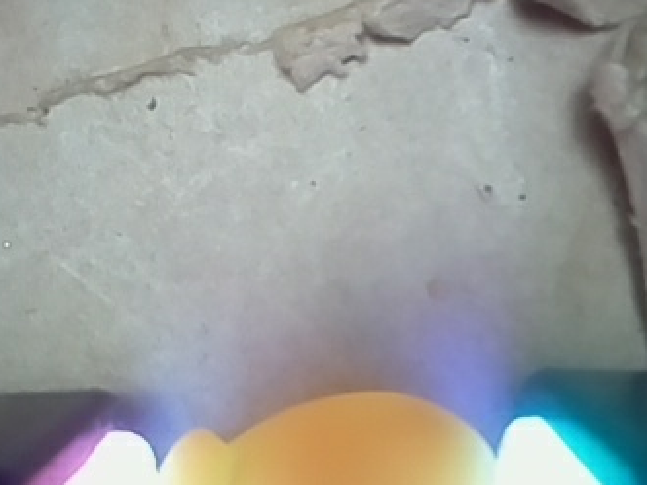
Point (x=164, y=406) sits 0.063 m from the camera.
Between point (x=174, y=263) and point (x=495, y=63), the distance is 0.039 m.
From the viewpoint of this photo, point (x=174, y=263) is 0.064 m away.
Straight-line distance, point (x=121, y=26) to point (x=353, y=347): 0.041 m.
